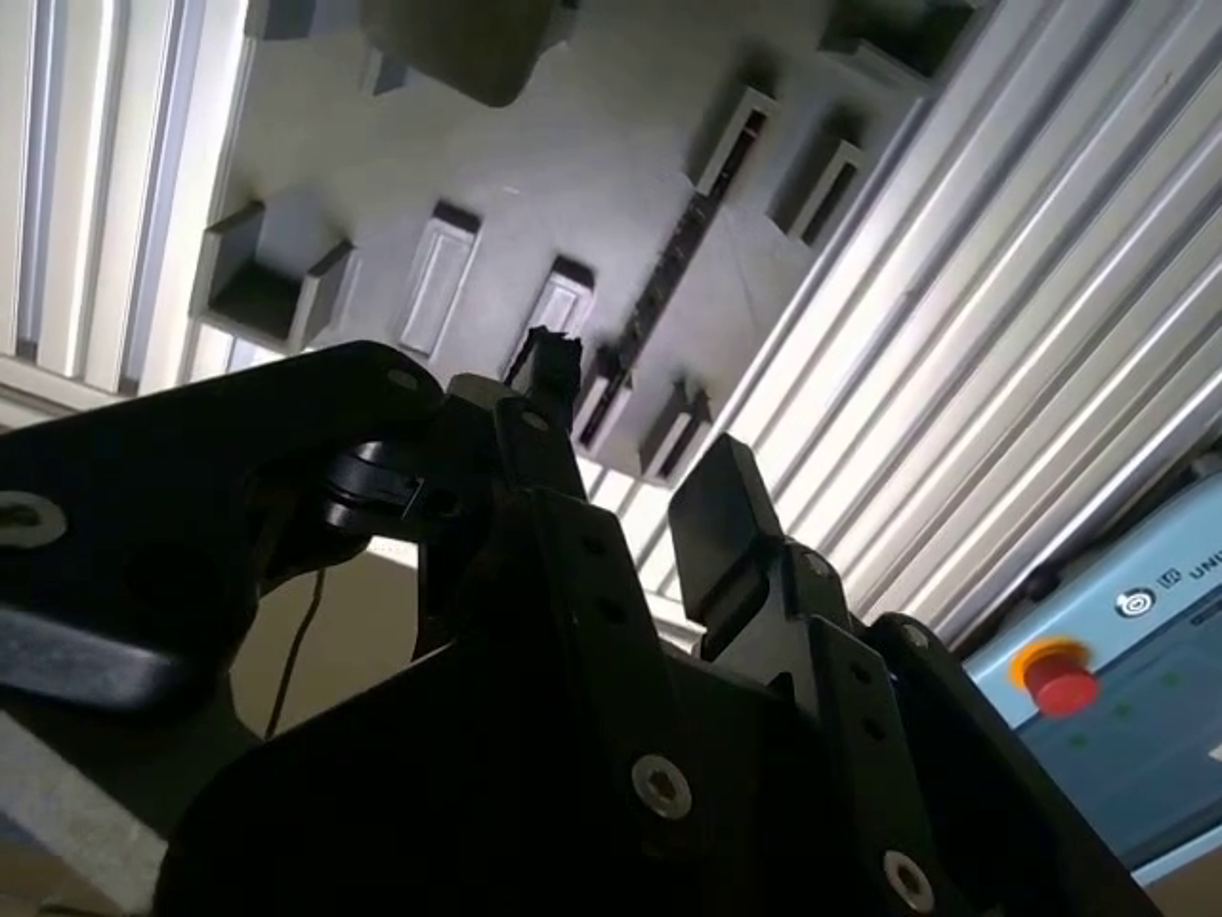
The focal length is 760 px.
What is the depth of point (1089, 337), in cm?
31.0
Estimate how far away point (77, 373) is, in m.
0.31
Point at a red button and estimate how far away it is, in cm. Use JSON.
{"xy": [1062, 688], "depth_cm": 34.5}
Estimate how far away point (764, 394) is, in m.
0.32
